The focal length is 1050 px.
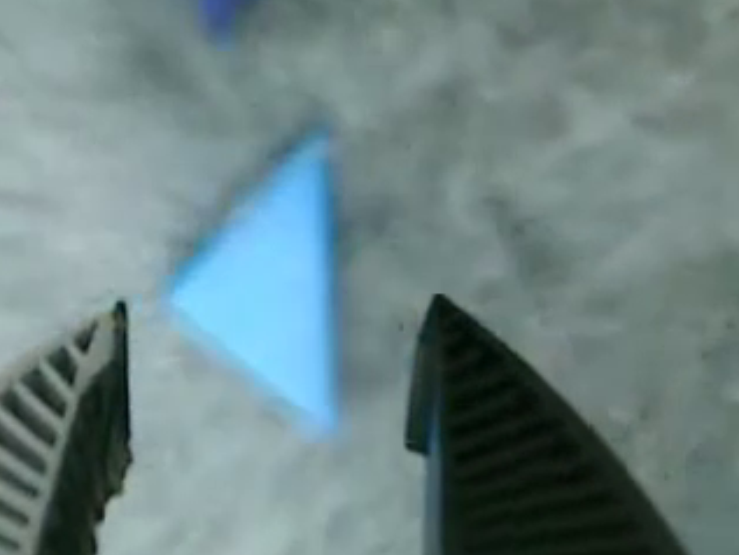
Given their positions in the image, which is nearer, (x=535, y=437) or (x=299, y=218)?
(x=535, y=437)

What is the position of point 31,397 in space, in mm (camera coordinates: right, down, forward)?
(-34, 12, 106)

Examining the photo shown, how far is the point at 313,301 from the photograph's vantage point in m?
0.151

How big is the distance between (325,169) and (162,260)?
0.094 ft

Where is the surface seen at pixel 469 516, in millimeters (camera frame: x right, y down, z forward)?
(9, 21, 96)

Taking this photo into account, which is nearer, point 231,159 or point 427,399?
point 427,399

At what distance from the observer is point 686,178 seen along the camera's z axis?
15.8 centimetres

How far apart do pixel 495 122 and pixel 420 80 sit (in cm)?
1.2

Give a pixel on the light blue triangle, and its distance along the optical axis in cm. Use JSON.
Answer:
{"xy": [266, 276], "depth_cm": 14.9}

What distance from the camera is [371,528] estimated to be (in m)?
0.178

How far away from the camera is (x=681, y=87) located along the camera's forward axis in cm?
15.2

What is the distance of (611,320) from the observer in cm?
16.6

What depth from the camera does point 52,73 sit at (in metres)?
0.142

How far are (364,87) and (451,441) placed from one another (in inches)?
2.37

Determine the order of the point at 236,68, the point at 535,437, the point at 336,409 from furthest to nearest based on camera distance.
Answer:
the point at 336,409, the point at 236,68, the point at 535,437

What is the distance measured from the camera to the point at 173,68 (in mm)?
144

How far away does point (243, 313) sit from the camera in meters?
0.151
